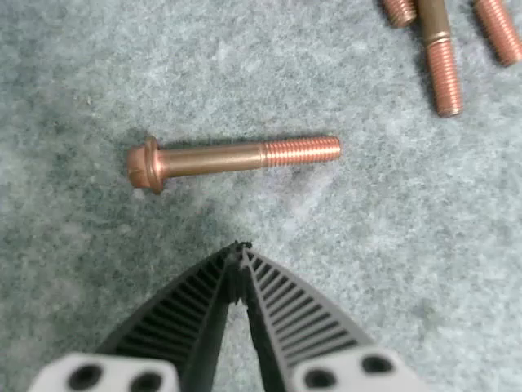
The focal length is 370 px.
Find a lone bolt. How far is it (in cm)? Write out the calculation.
Pixel: (232, 159)
Edge pixels: (126, 166), (299, 163)
Size in the image = √((299 − 126)² + (166 − 163)²) = 173 px
Real size ≈ 5.9 cm
Depth = focal length × real size ÷ size in the image = 370 × 5.9 ÷ 173 = 12.6 cm
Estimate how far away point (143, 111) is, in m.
0.137
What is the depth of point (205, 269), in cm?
11.0
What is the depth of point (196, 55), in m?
0.139
